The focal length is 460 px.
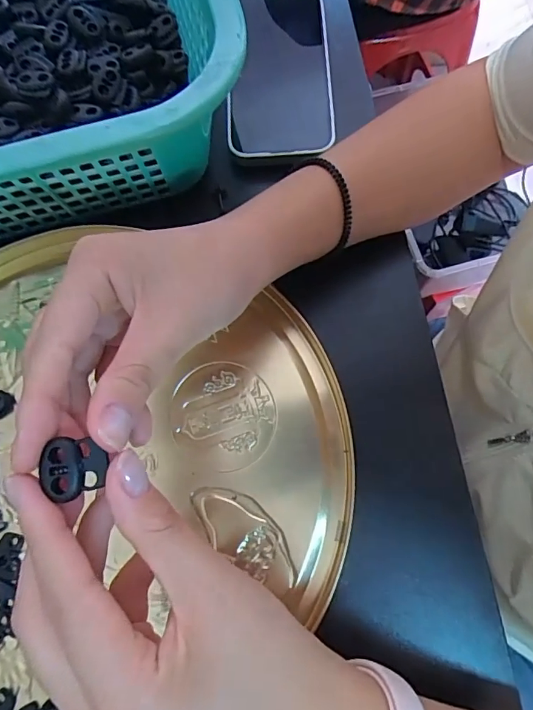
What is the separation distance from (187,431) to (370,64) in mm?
835

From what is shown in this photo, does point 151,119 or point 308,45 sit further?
point 308,45

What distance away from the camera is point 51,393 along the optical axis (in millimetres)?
161

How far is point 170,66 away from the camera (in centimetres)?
29.3

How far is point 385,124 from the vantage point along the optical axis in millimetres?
277

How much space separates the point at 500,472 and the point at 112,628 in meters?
0.300

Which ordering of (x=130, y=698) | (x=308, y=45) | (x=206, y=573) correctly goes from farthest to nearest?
(x=308, y=45), (x=206, y=573), (x=130, y=698)

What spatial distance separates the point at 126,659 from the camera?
13.9cm

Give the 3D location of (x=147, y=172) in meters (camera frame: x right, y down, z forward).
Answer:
(-0.069, -0.106, 0.266)

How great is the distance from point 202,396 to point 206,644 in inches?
5.70

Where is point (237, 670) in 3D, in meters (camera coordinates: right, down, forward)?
(-0.010, 0.105, 0.153)

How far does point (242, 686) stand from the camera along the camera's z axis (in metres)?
0.152

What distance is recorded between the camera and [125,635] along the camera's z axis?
0.143 m

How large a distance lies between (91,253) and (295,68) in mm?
351

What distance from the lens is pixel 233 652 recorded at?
15.4 centimetres

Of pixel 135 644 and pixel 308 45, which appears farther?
pixel 308 45

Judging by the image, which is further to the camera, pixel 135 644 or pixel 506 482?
pixel 506 482

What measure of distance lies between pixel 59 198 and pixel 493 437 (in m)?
0.347

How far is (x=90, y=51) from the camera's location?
11.31 inches

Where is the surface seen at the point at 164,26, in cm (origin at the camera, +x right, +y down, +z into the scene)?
(-6.6, -21.5, 30.0)

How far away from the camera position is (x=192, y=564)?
0.158 meters

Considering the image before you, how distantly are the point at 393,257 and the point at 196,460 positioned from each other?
194mm

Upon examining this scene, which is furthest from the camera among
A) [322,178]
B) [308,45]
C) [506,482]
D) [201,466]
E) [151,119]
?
[308,45]
